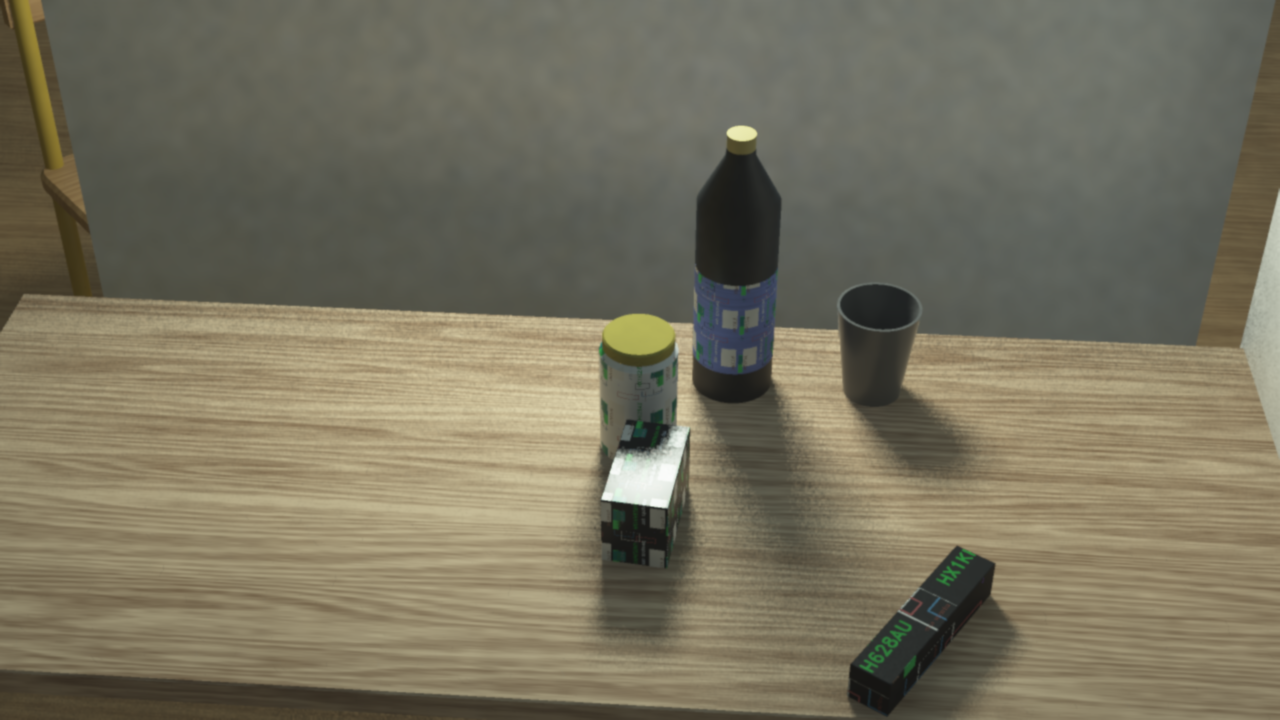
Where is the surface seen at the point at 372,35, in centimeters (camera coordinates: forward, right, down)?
(218.5, -32.1, -38.9)

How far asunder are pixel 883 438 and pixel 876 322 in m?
0.137

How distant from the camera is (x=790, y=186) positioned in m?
2.268

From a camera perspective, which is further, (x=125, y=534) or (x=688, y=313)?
(x=688, y=313)

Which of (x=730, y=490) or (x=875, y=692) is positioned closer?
(x=875, y=692)

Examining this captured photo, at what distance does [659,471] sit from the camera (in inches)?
69.75

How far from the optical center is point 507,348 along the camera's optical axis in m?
2.064

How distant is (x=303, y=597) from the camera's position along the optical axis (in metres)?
1.743

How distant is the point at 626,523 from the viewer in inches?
68.89

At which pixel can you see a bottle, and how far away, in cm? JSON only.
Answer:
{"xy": [736, 275], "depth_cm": 188.4}

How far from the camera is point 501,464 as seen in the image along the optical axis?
1.901 meters

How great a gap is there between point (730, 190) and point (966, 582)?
1.499 ft

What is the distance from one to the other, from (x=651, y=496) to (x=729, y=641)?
15.7 centimetres

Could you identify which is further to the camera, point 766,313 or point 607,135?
point 607,135

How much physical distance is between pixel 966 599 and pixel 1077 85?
0.751 m

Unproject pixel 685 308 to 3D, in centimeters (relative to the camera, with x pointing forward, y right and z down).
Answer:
(239.1, 6.0, -6.8)

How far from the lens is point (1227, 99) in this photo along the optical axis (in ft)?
7.066

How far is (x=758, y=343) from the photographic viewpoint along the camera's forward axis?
6.382 feet
